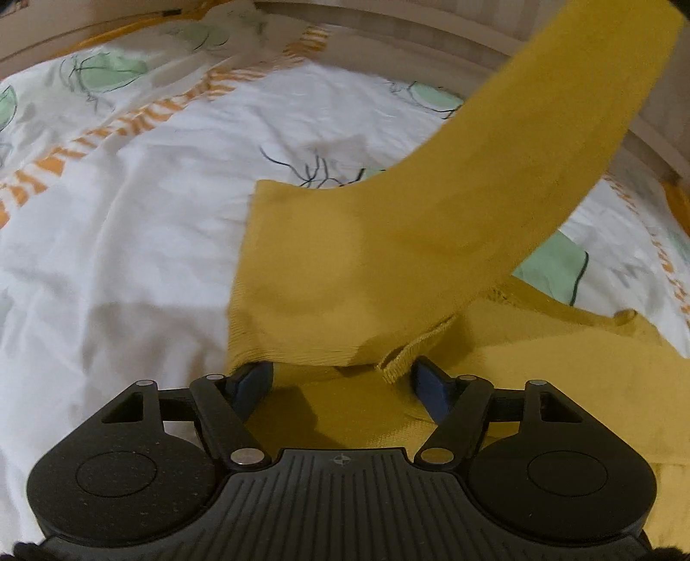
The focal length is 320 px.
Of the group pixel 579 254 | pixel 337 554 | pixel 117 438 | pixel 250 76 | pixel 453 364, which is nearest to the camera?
pixel 337 554

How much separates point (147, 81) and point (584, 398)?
2.269ft

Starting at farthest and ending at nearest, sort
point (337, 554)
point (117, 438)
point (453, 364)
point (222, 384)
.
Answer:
point (453, 364) > point (222, 384) > point (117, 438) > point (337, 554)

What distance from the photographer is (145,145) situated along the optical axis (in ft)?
0.857

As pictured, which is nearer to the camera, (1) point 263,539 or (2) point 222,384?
(1) point 263,539

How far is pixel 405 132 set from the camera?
1.305ft

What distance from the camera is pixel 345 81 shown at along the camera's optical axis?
53.2cm

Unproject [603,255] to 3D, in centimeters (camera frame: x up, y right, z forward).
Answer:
(3.9, 29.7, 27.1)

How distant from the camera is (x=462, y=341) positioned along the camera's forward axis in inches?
6.53

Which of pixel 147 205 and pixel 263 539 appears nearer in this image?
pixel 263 539

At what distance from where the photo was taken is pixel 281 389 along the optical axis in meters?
0.136

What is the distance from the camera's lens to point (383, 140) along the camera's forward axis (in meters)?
0.360

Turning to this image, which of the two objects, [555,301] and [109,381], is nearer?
[109,381]

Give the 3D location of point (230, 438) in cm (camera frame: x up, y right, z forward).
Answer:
(-3.5, -2.6, 6.7)

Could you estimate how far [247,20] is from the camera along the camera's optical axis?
25.00 inches

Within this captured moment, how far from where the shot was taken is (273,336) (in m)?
0.138

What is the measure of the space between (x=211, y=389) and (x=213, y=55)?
688mm

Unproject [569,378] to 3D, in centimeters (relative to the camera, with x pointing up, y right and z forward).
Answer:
(-5.5, 14.0, 15.5)

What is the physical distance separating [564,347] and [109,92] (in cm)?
66.2

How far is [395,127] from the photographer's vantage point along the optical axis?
402 mm

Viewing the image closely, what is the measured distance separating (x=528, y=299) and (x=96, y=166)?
371 mm

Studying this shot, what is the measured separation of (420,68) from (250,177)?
2.556 ft

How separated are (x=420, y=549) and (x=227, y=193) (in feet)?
0.792
